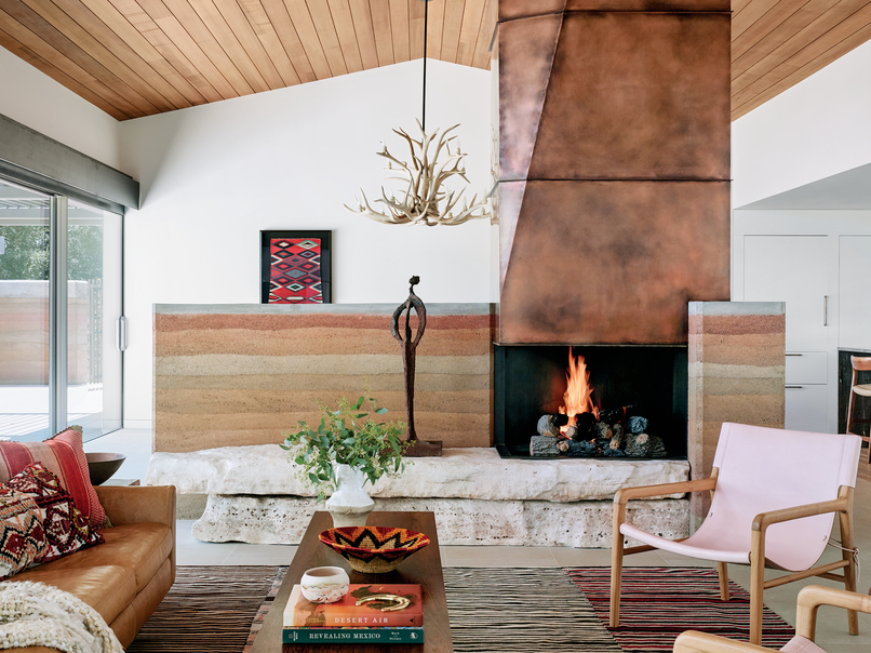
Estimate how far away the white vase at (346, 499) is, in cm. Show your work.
Opposite edges: (346, 464), (346, 526)
Physical span ≈ 21.1 cm
Apparent span = 526 - 464 = 62 px
Focal length ≈ 870 px
Distance from the camera = focal length × physical span / apparent span = 870 × 21.1 / 62 = 296.1 cm
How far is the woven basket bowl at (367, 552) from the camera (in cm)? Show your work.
Opposite edges: (320, 540), (428, 540)
Physical span ≈ 31.4 cm
Apparent span = 428 - 320 = 108 px
Distance from the camera = focal length × physical span / apparent span = 870 × 31.4 / 108 = 252.9 cm
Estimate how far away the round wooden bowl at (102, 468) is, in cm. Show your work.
Opposite edges: (85, 457), (125, 457)
Physical span ≈ 16.3 cm
Apparent span = 125 - 85 = 40 px
Distance from the camera = focal length × physical span / apparent span = 870 × 16.3 / 40 = 354.5 cm
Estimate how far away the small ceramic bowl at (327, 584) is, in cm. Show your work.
Opposite edges: (300, 584), (349, 584)
Physical span ≈ 12.7 cm
Apparent span = 349 - 300 = 49 px
Distance from the camera = focal length × physical span / apparent span = 870 × 12.7 / 49 = 225.5 cm
